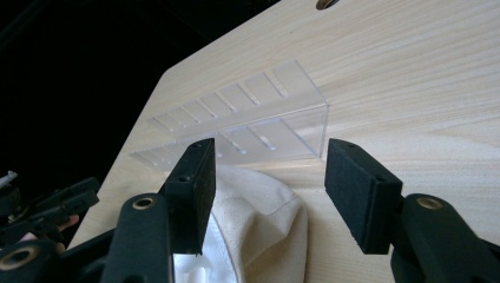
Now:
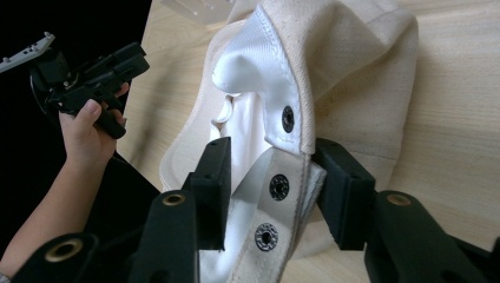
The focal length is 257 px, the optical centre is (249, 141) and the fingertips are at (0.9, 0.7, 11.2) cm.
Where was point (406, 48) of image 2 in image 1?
[279, 219]
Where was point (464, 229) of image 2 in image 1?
out of view
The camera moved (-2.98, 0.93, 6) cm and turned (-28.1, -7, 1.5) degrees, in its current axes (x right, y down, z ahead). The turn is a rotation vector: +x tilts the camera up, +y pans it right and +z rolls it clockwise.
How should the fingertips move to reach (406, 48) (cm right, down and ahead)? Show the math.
Match in image 1: (279, 219)
Lens distortion: small
Without the rotation = (279, 219) rotated by (28.1, 7, -1.5) degrees = (311, 89)
Parallax in x = 311 − 406 = -95 px
Pixels from centre = 311 − 249 = 62 px
Depth = (focal length × move right − pixels from centre × move ahead) / parallax = (257 × (-2.98) − 62 × 6) / (-95) = (-765.86 − 372) / (-95) = -1137.86 / (-95) = 12.0 cm
Right of the camera = (x − centre x) × depth / focal length = (406 − 249) × 12.0 / 257 = 7.3 cm
Down from the camera = (y − centre y) × depth / focal length = (48 − 141) × 12.0 / 257 = -4.3 cm
Offset = (right, down, depth) − fingertips = (7.3, -4.3, 12.0) − (0.9, 0.7, 11.2) = (6.4, -5.0, 0.8) cm
Would the fingertips close on that exact spot? no
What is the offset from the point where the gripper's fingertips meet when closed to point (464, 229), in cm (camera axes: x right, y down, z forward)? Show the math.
Match in image 1: out of view, so can't triangulate
Estimated depth ≈ 12.9 cm
Right of the camera = (x − centre x) × depth / focal length = (464 − 249) × 12.9 / 257 = 10.8 cm
Down from the camera = (y − centre y) × depth / focal length = (229 − 141) × 12.9 / 257 = 4.4 cm
Offset = (right, down, depth) − fingertips = (10.8, 4.4, 12.9) − (0.9, 0.7, 11.2) = (9.9, 3.7, 1.7) cm
Would the fingertips close on that exact spot? no
